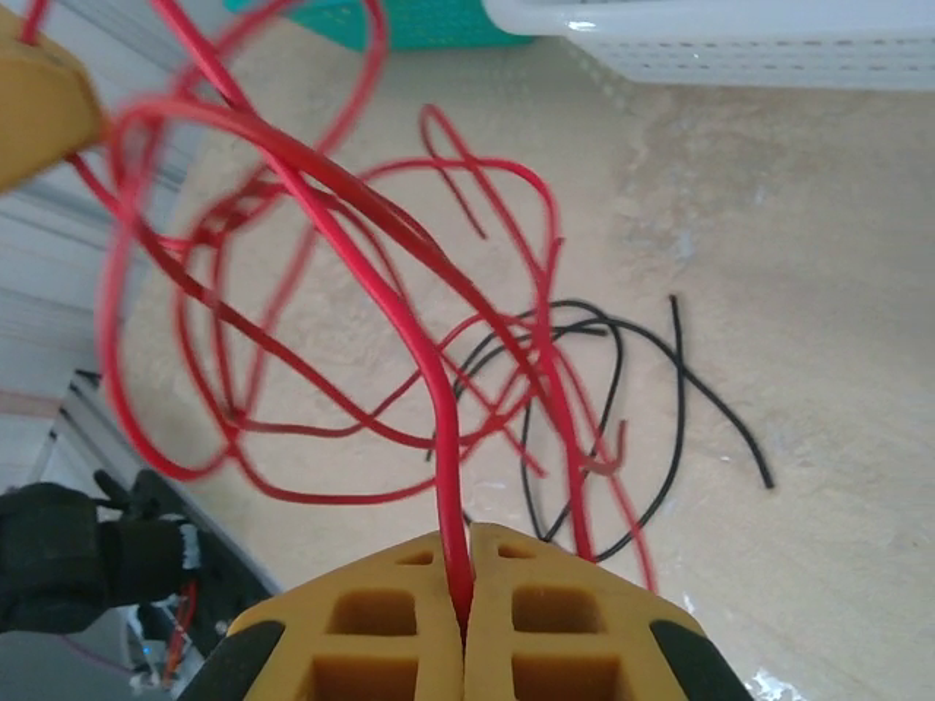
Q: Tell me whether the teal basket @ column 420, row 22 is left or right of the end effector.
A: Left
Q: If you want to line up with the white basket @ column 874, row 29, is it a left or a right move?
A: Right
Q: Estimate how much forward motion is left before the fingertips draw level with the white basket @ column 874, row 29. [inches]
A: Approximately 5.5 in
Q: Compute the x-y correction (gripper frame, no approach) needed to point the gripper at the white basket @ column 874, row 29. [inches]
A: Right: 5.0 in, up: 3.2 in
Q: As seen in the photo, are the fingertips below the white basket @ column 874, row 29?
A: Yes
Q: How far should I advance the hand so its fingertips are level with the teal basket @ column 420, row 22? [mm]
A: Approximately 377 mm
